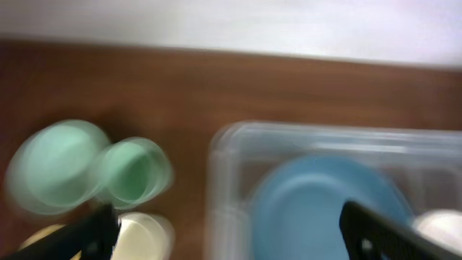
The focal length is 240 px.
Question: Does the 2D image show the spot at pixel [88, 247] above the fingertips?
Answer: no

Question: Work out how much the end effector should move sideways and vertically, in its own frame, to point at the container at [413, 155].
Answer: right by 29.3 centimeters, down by 12.9 centimeters

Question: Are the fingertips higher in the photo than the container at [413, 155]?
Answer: no

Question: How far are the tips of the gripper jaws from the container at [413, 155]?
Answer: 40.5 centimeters

